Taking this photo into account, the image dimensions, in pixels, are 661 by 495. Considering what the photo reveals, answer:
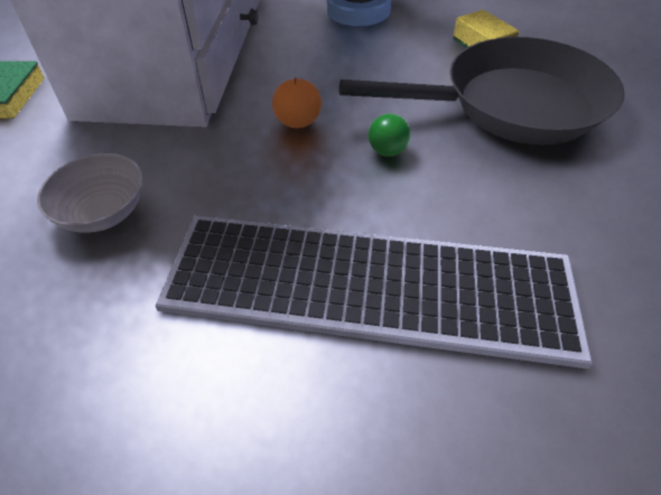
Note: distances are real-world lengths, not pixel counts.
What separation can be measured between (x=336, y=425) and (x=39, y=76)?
74.3 cm

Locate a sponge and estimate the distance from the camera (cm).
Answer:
[481, 28], 83.4 cm

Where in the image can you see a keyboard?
(381, 289)

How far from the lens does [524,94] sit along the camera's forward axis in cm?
77.7

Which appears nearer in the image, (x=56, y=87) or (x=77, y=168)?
(x=77, y=168)

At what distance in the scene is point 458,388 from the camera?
0.489m

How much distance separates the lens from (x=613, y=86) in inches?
28.83

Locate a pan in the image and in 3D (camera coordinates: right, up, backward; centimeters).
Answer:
[519, 89], at (29.4, 24.7, -78.7)

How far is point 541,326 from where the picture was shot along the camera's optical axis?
1.676 ft

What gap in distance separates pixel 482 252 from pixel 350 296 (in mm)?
158

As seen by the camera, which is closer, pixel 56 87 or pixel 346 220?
pixel 346 220

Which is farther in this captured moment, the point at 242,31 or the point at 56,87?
the point at 242,31

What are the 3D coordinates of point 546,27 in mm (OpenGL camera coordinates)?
(392, 401, -915)

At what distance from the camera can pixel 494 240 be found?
0.601 metres

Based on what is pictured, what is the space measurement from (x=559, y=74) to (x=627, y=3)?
12.88 inches

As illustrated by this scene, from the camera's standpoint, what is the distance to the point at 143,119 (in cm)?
73.7

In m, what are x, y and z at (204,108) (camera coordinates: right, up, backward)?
(-0.184, 0.204, -0.722)

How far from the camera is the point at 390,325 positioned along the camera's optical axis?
20.13 inches

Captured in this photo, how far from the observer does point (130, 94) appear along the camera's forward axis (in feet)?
2.310

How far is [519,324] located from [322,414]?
21.3 centimetres
